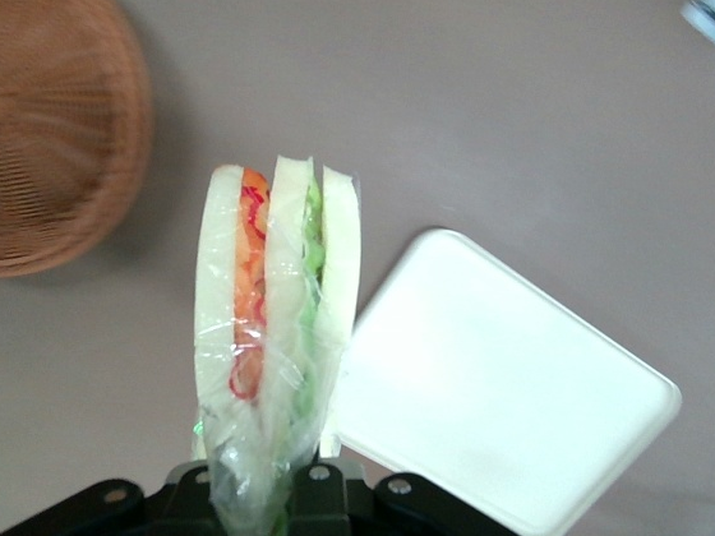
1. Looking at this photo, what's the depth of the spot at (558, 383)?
about 56.8 cm
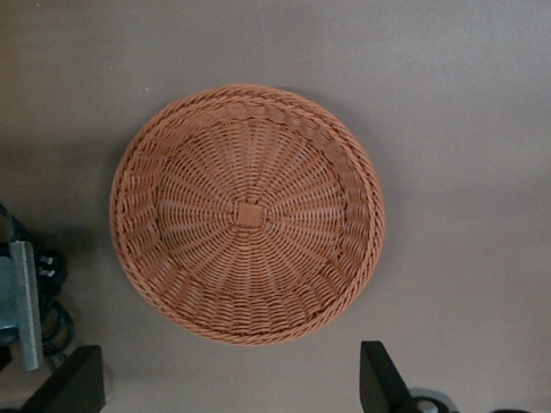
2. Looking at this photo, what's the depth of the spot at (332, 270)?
about 51.7 cm
